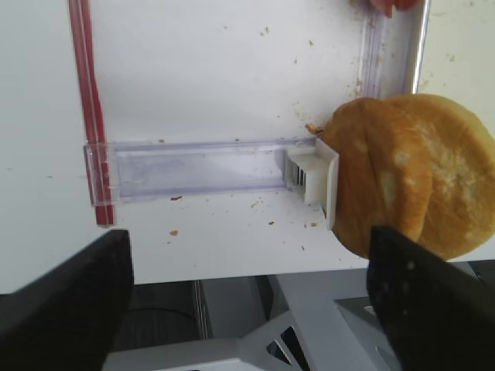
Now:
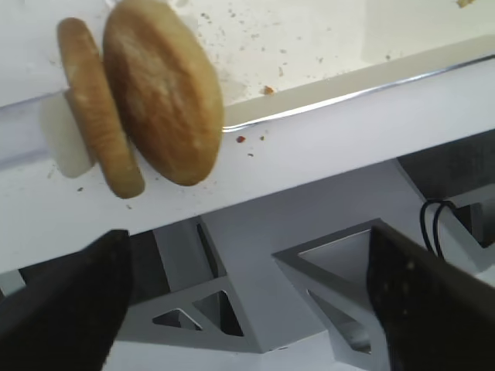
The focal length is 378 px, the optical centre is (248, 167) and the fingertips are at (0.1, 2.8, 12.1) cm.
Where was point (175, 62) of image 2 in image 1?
[486, 168]
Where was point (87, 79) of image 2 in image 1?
[420, 168]
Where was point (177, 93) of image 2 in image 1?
[469, 190]
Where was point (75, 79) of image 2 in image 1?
[408, 165]
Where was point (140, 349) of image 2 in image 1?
out of view
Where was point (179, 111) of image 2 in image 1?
[462, 204]
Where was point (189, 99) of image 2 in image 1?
[484, 200]
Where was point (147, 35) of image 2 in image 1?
[457, 136]
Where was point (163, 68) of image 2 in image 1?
[464, 167]
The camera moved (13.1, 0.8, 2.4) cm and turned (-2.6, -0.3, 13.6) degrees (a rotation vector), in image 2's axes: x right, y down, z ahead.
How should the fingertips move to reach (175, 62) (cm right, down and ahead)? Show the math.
Match in image 1: (486, 168)
Lens distortion: small
Corrected for the turn = (486, 168) rotated by (2.6, 0.3, -13.6) degrees = (481, 94)
Parallax in x = 481 - 175 = 306 px
Pixels from centre = 481 - 248 = 233 px
Depth = (focal length · move right - pixels from centre · move ahead) / parallax = (378 · 13.1 - 233 · 2.4) / 306 = (4951.8 - 559.2) / 306 = 4392.6 / 306 = 14.4 cm
Right of the camera = (x - centre x) · depth / focal length = (175 - 248) · 14.4 / 378 = -2.8 cm
Down from the camera = (y - centre y) · depth / focal length = (62 - 167) · 14.4 / 378 = -4.0 cm
From the fingertips = (right, down, depth) - fingertips = (-2.8, -4.0, 14.4) - (0.1, 2.8, 12.1) = (-2.9, -6.8, 2.3) cm
Is that point where the fingertips would close? no
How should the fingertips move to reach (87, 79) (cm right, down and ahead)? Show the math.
Match in image 1: (420, 168)
Lens distortion: small
Corrected for the turn = (420, 168) rotated by (2.6, 0.3, -13.6) degrees = (416, 110)
Parallax in x = 416 - 87 = 329 px
Pixels from centre = 416 - 248 = 168 px
Depth = (focal length · move right - pixels from centre · move ahead) / parallax = (378 · 13.1 - 168 · 2.4) / 329 = (4951.8 - 403.2) / 329 = 4548.6 / 329 = 13.8 cm
Right of the camera = (x - centre x) · depth / focal length = (87 - 248) · 13.8 / 378 = -5.9 cm
Down from the camera = (y - centre y) · depth / focal length = (79 - 167) · 13.8 / 378 = -3.2 cm
From the fingertips = (right, down, depth) - fingertips = (-5.9, -3.2, 13.8) - (0.1, 2.8, 12.1) = (-6.0, -6.0, 1.7) cm
Is that point where the fingertips would close? no
